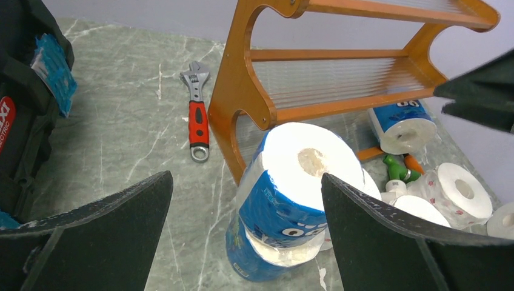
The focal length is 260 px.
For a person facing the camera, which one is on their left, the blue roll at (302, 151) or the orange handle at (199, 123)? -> The blue roll.
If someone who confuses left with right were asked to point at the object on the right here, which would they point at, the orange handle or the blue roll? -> The orange handle.
